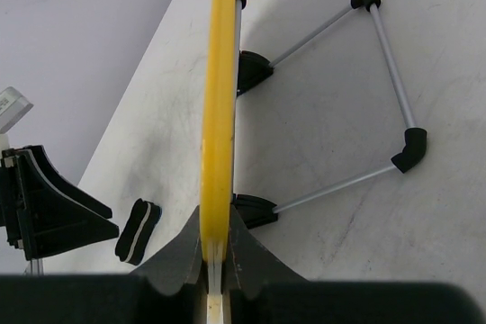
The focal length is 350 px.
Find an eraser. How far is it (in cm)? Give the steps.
Location: (138, 230)
Opposite edges: (124, 262), (150, 201)
Apparent span = √((150 - 124)² + (262 - 201)²) = 66 px
Actual span ≈ 7.1 cm
Depth = focal length × actual span / apparent span = 350 × 7.1 / 66 = 37.7 cm
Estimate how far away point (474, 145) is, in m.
0.171
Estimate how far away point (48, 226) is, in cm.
32.6
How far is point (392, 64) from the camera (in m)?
0.225
